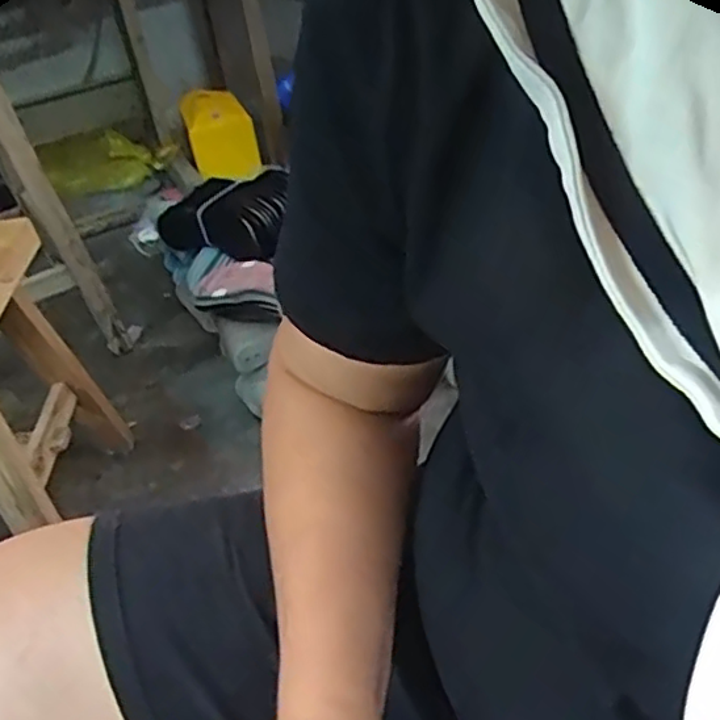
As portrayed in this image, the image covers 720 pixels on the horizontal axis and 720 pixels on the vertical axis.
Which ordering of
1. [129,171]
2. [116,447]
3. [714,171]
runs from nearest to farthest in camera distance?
[714,171] < [116,447] < [129,171]

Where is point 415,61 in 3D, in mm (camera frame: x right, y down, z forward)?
(16, -84, 209)

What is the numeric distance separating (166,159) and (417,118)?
1755mm

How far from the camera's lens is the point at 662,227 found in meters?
0.19

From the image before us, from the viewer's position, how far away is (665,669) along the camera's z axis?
22.3 centimetres

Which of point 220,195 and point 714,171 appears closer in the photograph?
point 714,171

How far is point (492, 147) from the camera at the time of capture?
0.20 metres

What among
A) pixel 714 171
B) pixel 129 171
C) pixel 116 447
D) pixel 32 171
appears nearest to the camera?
pixel 714 171

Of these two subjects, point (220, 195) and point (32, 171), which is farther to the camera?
point (220, 195)

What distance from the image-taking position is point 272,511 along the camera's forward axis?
0.39m

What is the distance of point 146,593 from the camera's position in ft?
1.37

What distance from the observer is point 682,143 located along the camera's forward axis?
0.17 meters

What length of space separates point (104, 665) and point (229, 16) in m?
1.73

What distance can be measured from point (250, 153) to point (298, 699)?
1686 millimetres

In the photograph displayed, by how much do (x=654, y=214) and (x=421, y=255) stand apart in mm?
71

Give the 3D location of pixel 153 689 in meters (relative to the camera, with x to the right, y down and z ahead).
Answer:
(-0.114, 0.181, 0.408)

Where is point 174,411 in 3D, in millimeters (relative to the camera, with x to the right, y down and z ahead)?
(-313, 87, 1245)

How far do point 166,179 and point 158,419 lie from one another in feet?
2.66

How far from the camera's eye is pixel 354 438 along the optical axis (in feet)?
1.26

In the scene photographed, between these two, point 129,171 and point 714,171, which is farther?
point 129,171

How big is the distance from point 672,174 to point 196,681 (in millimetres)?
366

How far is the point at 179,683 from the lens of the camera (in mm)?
411

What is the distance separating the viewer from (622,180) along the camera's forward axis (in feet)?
0.62
